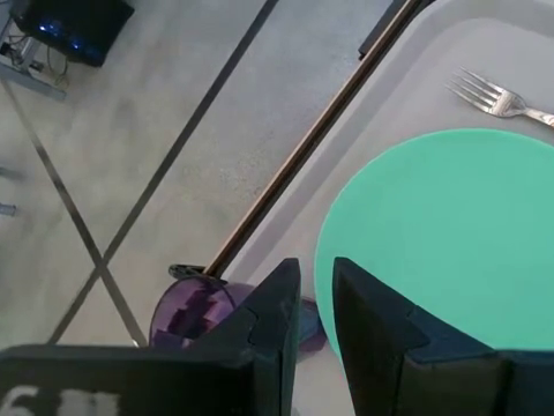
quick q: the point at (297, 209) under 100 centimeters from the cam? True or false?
True
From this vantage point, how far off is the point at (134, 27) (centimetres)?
Approx. 239 centimeters
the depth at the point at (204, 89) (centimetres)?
Approx. 192 centimeters
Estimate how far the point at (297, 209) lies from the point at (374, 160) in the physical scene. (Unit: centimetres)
Approx. 10 centimeters
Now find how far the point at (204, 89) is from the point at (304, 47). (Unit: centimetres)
Approx. 58 centimeters
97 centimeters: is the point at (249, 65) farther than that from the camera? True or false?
True
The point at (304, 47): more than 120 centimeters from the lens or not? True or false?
True
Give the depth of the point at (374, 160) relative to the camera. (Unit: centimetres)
Approx. 36 centimeters
